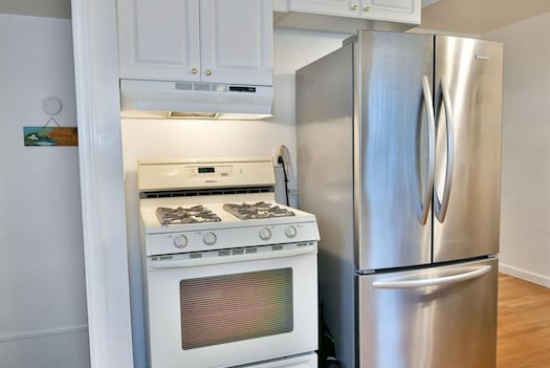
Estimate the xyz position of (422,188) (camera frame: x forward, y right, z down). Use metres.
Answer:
(2.02, 0.71, 0.02)

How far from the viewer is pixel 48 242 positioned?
2.59 metres

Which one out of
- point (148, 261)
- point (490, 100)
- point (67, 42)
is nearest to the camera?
point (148, 261)

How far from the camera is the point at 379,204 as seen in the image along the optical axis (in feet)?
6.52

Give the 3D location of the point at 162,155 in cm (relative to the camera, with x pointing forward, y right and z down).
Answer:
(251, -66, -17)

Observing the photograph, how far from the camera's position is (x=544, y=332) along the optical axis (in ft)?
9.52

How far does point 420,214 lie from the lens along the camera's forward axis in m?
2.03

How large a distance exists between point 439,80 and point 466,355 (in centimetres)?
144

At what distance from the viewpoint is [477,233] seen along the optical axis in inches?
85.5

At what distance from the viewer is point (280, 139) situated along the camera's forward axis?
8.97 ft

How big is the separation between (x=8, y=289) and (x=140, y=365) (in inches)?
35.4

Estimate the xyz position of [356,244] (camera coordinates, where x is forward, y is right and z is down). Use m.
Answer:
(2.01, 0.39, 0.29)

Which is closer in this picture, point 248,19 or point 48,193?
point 248,19

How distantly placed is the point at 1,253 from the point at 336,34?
2.42 meters

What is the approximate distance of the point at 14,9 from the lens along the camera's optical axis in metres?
2.39

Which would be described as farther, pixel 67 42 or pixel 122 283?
pixel 67 42

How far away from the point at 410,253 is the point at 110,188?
145 centimetres

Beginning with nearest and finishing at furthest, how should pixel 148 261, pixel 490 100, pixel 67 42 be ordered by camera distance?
pixel 148 261 < pixel 490 100 < pixel 67 42

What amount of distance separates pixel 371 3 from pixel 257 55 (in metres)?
0.77

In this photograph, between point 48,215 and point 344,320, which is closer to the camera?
point 344,320

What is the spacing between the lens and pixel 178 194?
7.95 feet

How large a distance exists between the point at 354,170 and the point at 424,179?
1.13ft

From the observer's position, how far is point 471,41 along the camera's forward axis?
2.10 meters
